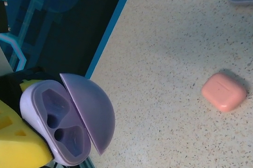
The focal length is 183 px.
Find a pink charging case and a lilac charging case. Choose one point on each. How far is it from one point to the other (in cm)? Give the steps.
Pink charging case: at (223, 91), depth ≈ 25.5 cm
Lilac charging case: at (60, 127), depth ≈ 9.2 cm
Offset across the image ≈ 17.9 cm
Depth offset = 25.5 - 9.2 = 16.3 cm
Distance = sqrt(offset across the image^2 + depth offset^2) = sqrt(17.9^2 + 16.3^2) = 24.2 cm
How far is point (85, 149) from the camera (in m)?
0.099
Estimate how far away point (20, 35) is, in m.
0.559
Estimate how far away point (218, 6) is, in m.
0.321
